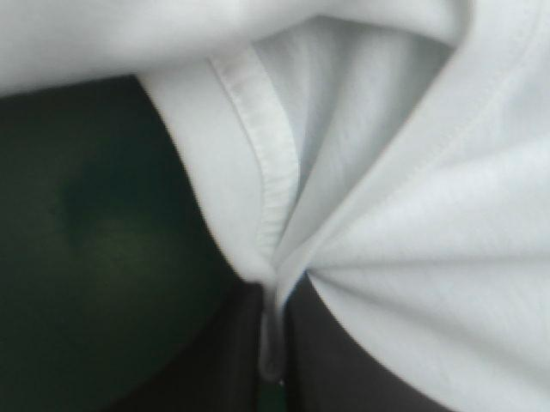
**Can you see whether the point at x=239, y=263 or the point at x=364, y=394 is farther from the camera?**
The point at x=239, y=263.

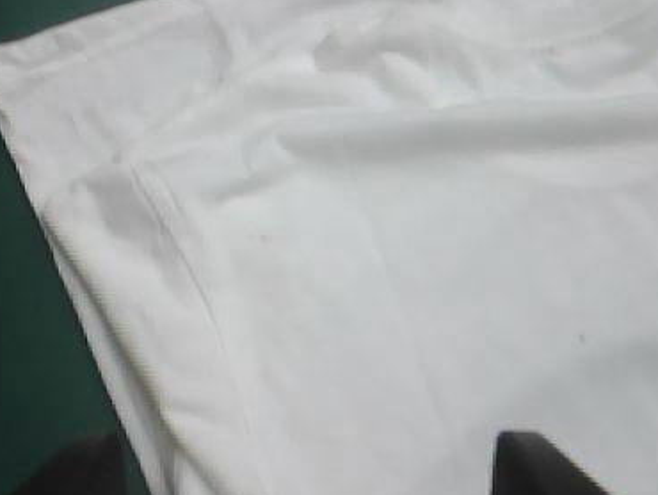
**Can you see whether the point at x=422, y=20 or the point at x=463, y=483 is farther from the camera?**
The point at x=422, y=20.

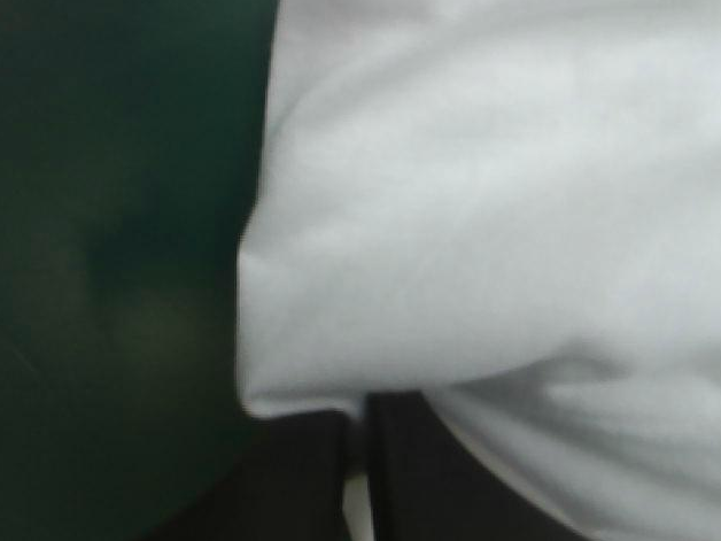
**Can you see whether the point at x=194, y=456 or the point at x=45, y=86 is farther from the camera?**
The point at x=194, y=456.

